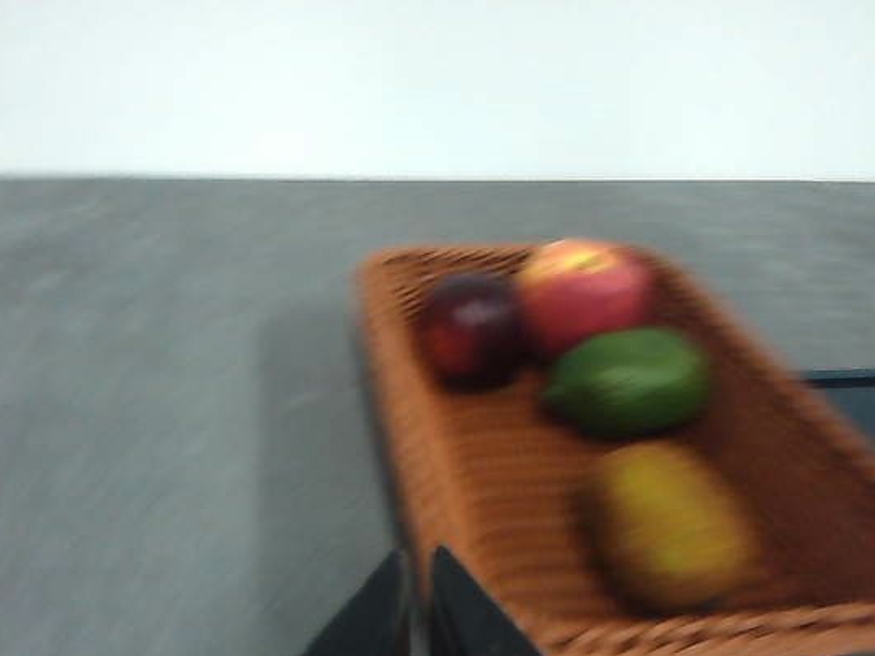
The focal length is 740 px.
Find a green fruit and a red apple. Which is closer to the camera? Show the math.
Green fruit: pixel (627, 382), depth ~ 36.0 cm
Red apple: pixel (580, 286), depth ~ 39.6 cm
Comparison: 36.0 < 39.6
Closer to the camera: green fruit
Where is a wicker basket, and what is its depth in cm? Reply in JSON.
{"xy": [485, 472], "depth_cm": 36.2}
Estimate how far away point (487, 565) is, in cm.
31.3
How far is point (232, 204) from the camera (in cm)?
64.5
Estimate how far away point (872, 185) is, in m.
0.810
